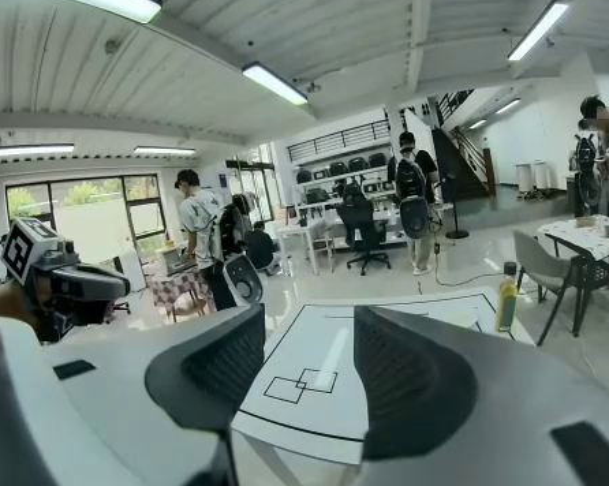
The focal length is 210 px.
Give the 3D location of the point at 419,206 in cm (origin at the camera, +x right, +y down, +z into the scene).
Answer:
(139.6, -40.1, 228.1)

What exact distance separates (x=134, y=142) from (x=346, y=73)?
4.097 meters

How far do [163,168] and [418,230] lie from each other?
18.271ft

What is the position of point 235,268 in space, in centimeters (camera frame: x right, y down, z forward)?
(-64.3, 24.7, 191.3)

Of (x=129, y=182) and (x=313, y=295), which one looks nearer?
(x=313, y=295)

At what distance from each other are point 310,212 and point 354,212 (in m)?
1.441

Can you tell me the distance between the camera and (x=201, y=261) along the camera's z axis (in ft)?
6.083

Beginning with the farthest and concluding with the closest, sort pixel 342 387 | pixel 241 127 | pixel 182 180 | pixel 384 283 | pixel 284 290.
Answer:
1. pixel 241 127
2. pixel 284 290
3. pixel 384 283
4. pixel 182 180
5. pixel 342 387

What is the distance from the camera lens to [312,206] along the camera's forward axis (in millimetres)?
3918

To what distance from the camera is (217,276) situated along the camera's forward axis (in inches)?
74.84

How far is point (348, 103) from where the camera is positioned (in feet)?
11.424

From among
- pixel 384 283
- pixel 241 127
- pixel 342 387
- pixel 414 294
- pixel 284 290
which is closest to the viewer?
pixel 342 387

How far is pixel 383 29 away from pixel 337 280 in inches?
130.31

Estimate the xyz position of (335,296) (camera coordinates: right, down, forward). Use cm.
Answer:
(38.1, 68.1, 260.1)

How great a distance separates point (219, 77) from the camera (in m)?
1.967

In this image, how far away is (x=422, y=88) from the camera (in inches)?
113.91

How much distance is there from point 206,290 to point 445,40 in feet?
13.167

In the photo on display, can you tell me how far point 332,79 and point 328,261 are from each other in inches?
122.74

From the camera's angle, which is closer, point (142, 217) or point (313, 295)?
point (313, 295)

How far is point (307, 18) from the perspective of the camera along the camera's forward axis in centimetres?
127.6

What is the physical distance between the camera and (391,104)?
322.7 cm

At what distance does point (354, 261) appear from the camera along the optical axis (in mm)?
3318

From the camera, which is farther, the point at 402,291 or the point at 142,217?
the point at 142,217
